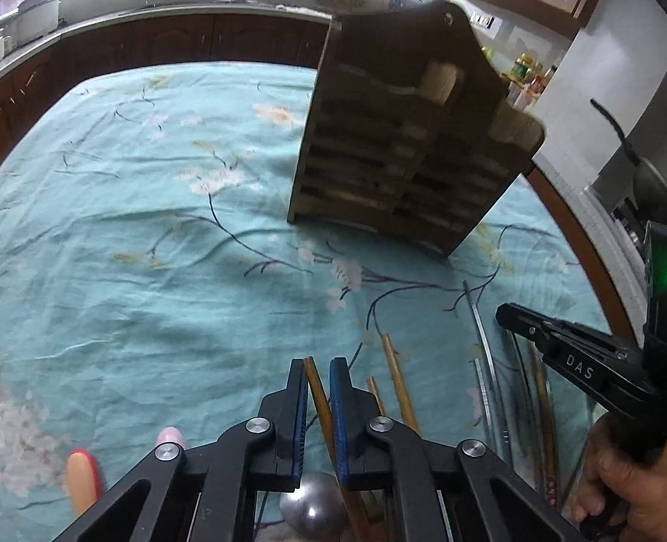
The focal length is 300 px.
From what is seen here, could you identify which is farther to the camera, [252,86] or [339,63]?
[252,86]

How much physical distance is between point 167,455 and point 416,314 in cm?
18.3

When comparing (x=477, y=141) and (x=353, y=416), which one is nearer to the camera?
(x=353, y=416)

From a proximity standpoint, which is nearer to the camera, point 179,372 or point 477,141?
point 179,372

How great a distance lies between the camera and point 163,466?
1.94 inches

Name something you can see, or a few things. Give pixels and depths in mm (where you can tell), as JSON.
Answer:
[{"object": "wooden slatted utensil holder", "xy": [406, 144], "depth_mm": 172}, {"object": "pan handle", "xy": [614, 125]}, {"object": "wooden chopstick", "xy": [312, 382]}, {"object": "pink handle", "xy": [169, 437]}, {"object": "spoon", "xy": [311, 509], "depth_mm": 115}, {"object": "orange handle", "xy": [82, 478]}]

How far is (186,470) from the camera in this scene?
0.05 m

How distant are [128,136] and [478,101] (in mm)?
313

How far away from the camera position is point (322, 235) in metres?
0.22

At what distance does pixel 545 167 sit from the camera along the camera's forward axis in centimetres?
46.6

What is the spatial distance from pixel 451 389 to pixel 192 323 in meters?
0.17

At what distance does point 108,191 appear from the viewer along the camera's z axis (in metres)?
0.19

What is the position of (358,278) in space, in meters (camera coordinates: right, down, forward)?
(0.018, 0.005, 0.209)

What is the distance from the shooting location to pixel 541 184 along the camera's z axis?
497mm

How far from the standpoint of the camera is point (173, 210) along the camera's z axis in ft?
0.65

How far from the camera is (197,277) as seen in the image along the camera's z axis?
0.571ft

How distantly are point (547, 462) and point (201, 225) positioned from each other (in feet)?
1.09

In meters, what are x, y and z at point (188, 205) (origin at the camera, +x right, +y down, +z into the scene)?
(-0.108, -0.051, 0.203)
